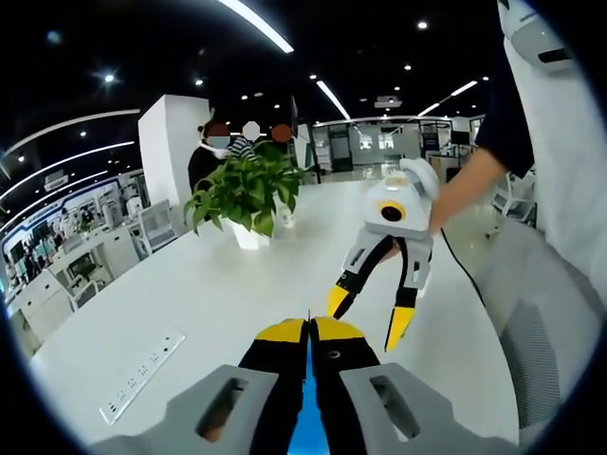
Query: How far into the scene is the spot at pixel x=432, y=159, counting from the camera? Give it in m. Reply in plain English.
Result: Roughly 4.43 m from the viewpoint.
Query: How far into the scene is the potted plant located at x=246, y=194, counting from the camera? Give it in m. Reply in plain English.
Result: Roughly 0.54 m from the viewpoint.
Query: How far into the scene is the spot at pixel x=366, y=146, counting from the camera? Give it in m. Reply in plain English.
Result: Roughly 5.31 m from the viewpoint.
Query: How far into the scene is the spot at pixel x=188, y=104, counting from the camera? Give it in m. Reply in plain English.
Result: Roughly 2.43 m from the viewpoint.
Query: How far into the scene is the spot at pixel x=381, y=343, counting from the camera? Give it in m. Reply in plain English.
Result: Roughly 0.26 m from the viewpoint.
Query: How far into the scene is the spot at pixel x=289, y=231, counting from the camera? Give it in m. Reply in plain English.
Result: Roughly 0.77 m from the viewpoint.
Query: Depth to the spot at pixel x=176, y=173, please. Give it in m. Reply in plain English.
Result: It's roughly 2.48 m from the lens.
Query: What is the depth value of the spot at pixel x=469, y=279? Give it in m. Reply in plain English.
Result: Close to 0.32 m.
